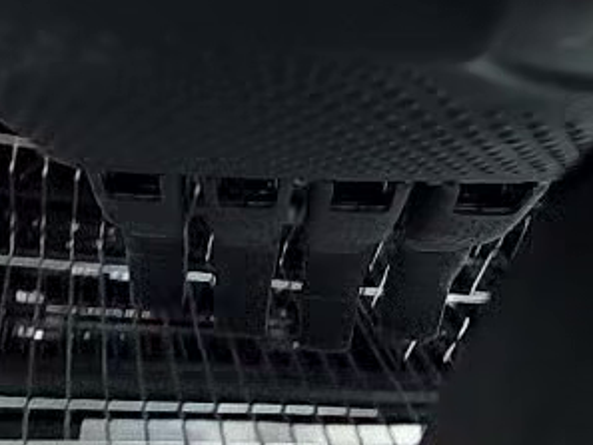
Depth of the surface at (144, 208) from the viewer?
approx. 11.2 centimetres

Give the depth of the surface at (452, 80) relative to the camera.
approx. 7.3 centimetres

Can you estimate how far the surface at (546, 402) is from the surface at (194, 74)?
approx. 5.6 centimetres

